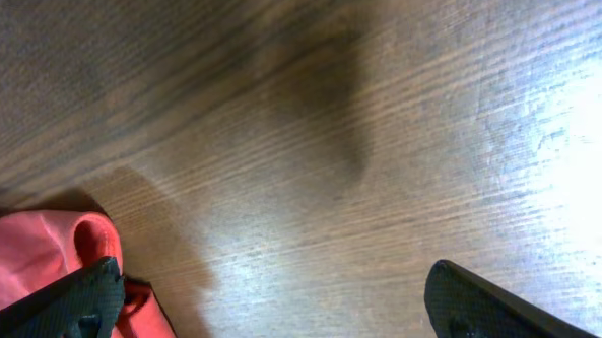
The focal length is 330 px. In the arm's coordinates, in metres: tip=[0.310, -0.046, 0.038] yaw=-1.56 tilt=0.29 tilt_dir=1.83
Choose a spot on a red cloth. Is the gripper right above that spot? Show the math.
Red cloth: at (14, 256)
Where the gripper would land: (307, 183)
Offset right in the picture ≈ -0.167 m
Offset up in the picture ≈ -0.070 m
Picture right, in the arm's axes = (cos(yaw), sin(yaw)) = (cos(-1.56), sin(-1.56)) = (0.011, -1.000)
Picture up, in the arm's axes = (-sin(yaw), cos(yaw)) = (1.000, 0.011)
Move = offset right * picture right + offset up * picture up = -0.167 * (0.011, -1.000) + (-0.070) * (1.000, 0.011) = (-0.072, 0.166) m
Goal = tip + move = (0.310, -0.046) + (-0.072, 0.166) = (0.238, 0.120) m
Length of the move = sqrt((-0.072)^2 + 0.166^2) = 0.181 m
Lined up (within 0.02 m)? 0.181 >= 0.02, so no
